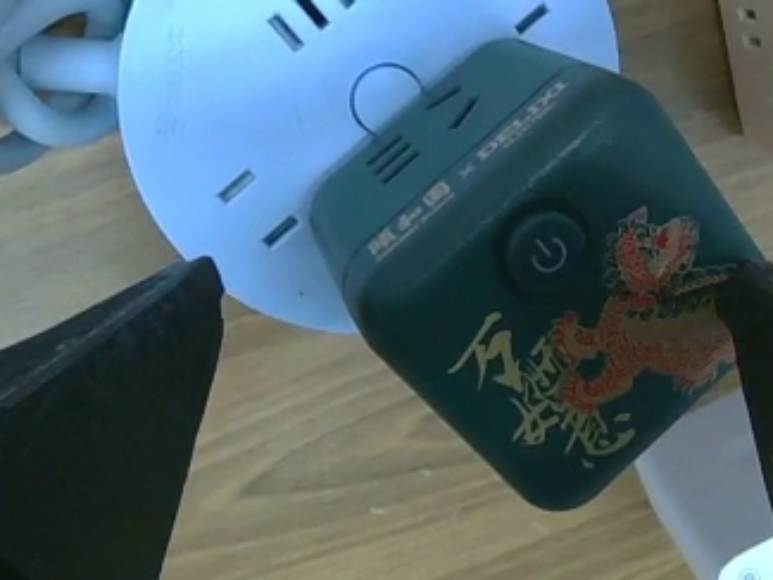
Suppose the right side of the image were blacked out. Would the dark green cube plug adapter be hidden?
Yes

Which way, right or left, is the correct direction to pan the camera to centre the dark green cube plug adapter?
Right

